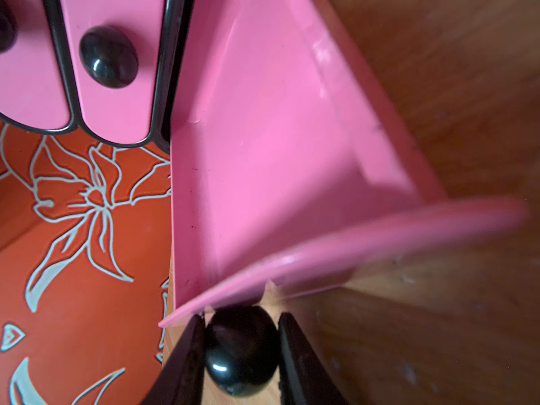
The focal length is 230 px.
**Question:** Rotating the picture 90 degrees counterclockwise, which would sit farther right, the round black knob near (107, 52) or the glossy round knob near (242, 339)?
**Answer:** the glossy round knob

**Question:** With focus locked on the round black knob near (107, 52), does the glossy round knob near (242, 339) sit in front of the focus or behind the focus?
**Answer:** in front of the focus

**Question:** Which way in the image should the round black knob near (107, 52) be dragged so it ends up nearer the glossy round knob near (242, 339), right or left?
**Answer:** right

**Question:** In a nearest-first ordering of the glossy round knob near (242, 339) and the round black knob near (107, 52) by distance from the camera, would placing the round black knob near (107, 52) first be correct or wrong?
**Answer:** wrong

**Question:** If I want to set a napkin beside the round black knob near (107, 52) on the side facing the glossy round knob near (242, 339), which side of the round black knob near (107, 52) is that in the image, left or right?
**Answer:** right

